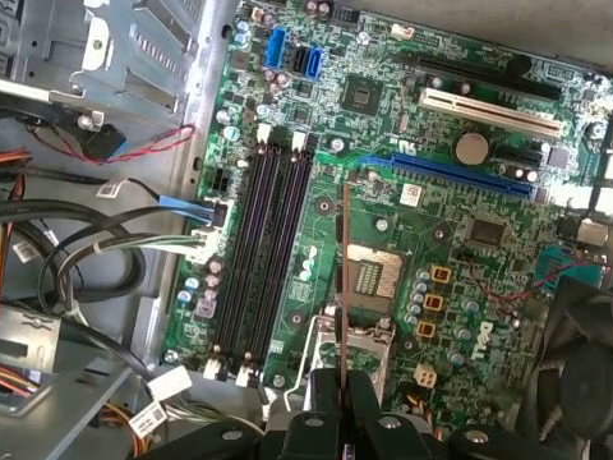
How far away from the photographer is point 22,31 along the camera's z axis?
0.308 meters

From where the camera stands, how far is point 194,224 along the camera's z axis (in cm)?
31.6

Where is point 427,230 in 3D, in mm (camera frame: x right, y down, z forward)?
(76, 0, 321)

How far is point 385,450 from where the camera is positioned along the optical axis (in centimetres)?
9.9

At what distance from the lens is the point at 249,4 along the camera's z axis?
30.1cm

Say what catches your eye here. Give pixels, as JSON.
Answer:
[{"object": "ram", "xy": [346, 252]}]

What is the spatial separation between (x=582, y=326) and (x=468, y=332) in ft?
0.270

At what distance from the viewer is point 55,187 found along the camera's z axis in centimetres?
32.3

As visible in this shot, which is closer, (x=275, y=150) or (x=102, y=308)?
(x=275, y=150)

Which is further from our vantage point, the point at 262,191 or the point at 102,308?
the point at 102,308

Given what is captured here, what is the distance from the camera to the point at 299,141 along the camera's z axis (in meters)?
0.296

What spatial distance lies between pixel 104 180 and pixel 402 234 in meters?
0.193

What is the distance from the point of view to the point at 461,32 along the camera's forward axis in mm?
306

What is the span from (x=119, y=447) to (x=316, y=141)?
220 mm

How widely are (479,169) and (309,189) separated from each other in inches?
4.23

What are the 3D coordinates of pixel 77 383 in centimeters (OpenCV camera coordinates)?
(-12.9, 8.6, 28.1)

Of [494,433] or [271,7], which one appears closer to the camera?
[494,433]

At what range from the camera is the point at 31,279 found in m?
0.322
